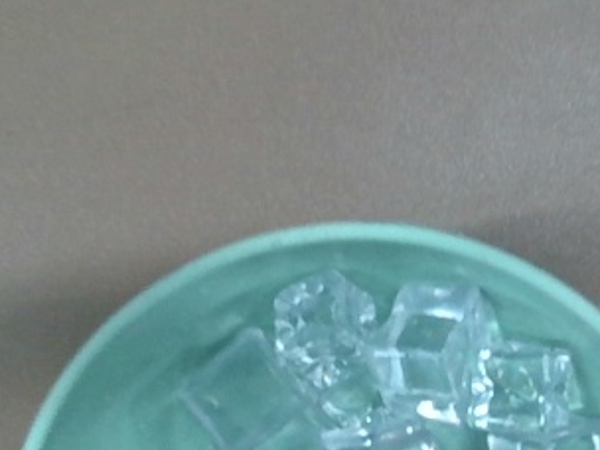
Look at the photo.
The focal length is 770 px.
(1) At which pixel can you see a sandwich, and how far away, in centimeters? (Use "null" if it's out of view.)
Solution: null
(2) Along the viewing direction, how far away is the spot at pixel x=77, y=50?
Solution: 19.8cm.
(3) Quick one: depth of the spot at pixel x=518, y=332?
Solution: 16.4cm.
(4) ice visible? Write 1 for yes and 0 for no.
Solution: 1
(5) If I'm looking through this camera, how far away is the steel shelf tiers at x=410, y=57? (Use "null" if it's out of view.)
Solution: null
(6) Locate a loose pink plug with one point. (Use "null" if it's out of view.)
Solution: null
